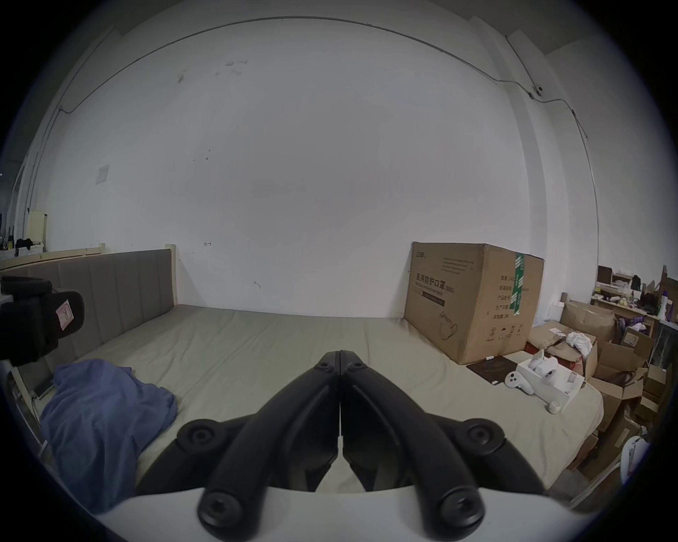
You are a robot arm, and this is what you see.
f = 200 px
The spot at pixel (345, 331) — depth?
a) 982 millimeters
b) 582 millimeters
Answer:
a
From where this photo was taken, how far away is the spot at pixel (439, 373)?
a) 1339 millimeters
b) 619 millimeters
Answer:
b
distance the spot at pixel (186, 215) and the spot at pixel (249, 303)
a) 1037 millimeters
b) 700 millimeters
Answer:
b
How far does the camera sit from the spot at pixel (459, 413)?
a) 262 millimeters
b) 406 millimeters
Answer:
b
